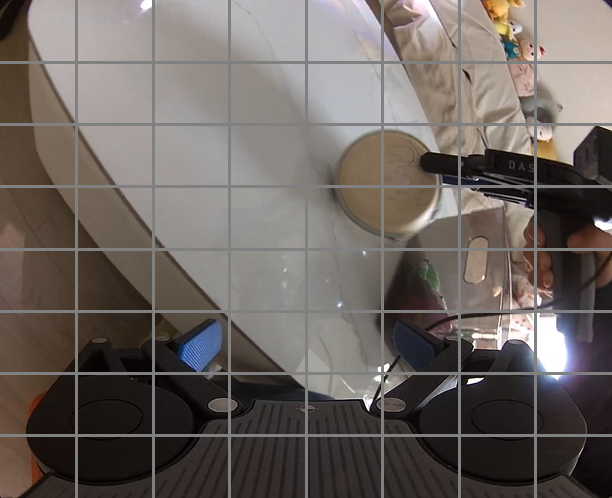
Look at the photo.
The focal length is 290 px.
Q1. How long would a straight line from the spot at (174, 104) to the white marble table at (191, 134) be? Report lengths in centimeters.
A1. 2.4

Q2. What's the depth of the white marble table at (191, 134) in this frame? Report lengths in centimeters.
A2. 15.7

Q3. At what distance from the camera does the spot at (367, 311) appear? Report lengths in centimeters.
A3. 29.3

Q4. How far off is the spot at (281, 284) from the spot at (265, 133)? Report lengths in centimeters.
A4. 11.2

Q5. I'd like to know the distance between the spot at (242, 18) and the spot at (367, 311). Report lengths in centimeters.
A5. 31.0

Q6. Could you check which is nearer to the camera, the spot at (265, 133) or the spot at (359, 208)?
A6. spot at (265, 133)

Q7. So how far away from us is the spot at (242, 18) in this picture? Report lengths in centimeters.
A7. 18.4

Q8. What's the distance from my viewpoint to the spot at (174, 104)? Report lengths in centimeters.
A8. 14.7

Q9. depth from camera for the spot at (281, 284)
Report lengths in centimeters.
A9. 20.7

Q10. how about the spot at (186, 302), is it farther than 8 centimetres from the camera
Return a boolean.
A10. true

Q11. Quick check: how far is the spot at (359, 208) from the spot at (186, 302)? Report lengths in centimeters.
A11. 15.3

